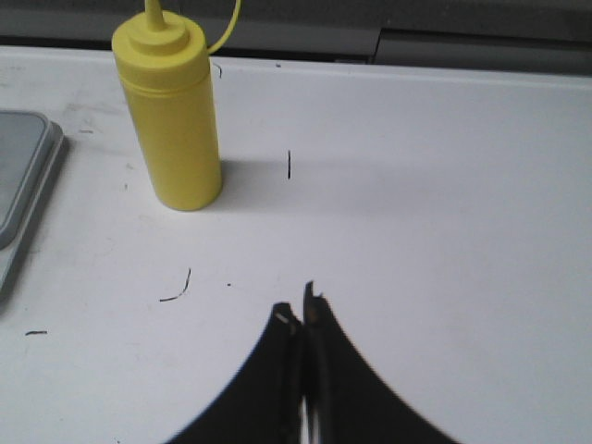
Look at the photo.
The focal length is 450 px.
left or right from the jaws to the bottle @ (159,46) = left
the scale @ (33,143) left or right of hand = left
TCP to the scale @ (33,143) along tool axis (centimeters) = 30
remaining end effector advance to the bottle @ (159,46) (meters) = 0.20
